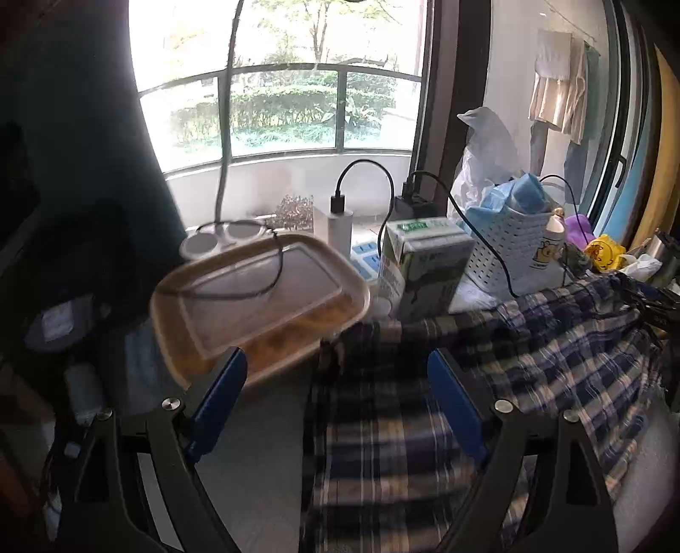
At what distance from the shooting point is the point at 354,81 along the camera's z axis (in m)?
1.44

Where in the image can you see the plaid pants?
(489, 383)

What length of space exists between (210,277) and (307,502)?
190 mm

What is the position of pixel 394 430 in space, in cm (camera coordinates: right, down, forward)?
(4.2, 10.8, 16.5)

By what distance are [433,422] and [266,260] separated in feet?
0.63

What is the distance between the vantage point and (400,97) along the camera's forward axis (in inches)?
62.64

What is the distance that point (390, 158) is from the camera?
1.78 meters

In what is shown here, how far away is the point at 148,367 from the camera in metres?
0.19

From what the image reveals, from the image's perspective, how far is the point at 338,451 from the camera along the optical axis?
155 mm

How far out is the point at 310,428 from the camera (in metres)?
0.17

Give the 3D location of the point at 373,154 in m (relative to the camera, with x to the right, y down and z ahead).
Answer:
(0.285, -0.962, 1.797)

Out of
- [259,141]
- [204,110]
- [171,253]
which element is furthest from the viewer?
[259,141]

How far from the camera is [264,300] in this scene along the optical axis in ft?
0.66

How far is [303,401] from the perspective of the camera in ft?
0.62

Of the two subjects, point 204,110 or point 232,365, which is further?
point 204,110

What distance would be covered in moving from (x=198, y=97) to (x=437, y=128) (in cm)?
167.0

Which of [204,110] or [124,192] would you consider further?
[204,110]

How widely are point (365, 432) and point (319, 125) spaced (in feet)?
6.21
